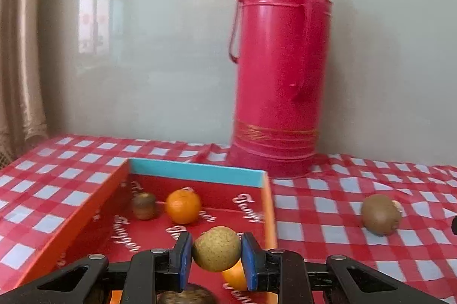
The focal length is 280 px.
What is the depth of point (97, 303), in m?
0.076
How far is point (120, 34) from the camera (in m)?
0.509
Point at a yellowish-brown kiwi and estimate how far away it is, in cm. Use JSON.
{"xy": [216, 249], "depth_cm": 12.7}
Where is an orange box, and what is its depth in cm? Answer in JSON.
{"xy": [78, 224], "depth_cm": 21.8}
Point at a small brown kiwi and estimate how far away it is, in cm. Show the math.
Location: (144, 206)
Edge pixels: (143, 192), (145, 220)
Span in the image = sqrt((145 - 143)^2 + (220 - 192)^2) = 28 px
Real span: about 3.1 cm
Depth = focal length * real span / span in the image = 280 * 3.1 / 28 = 31.0 cm
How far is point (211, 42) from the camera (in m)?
0.498
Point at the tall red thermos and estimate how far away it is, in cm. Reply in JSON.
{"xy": [277, 69], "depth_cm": 36.2}
